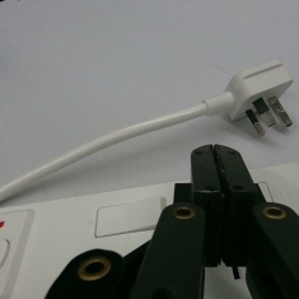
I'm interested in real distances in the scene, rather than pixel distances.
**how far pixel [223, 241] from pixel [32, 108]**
Roughly 0.199 metres

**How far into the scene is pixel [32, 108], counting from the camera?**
Roughly 0.230 metres

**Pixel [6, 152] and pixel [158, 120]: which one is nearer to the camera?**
Pixel [158, 120]

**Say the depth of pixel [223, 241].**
Roughly 0.075 metres

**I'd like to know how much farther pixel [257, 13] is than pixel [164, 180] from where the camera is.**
Roughly 0.117 metres

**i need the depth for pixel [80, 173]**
Roughly 0.172 metres

